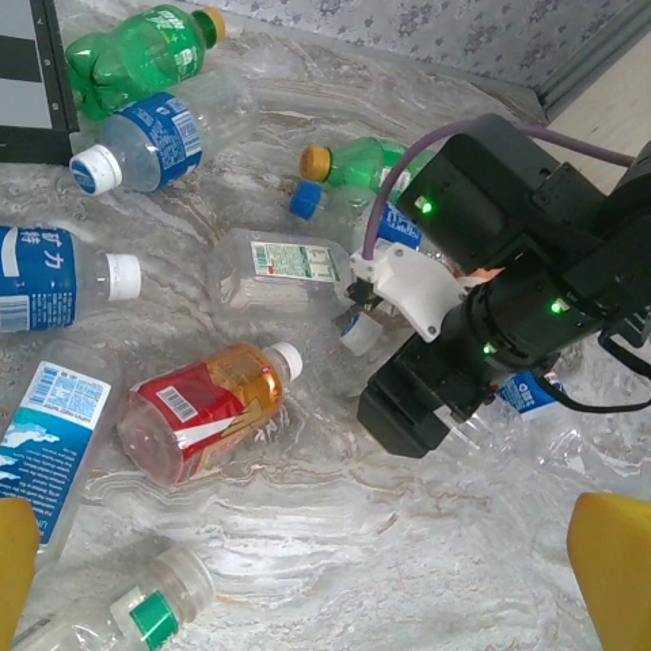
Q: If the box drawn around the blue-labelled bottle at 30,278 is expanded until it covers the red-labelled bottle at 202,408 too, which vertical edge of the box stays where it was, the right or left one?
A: left
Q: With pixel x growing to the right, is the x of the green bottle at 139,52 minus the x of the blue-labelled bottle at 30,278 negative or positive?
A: positive
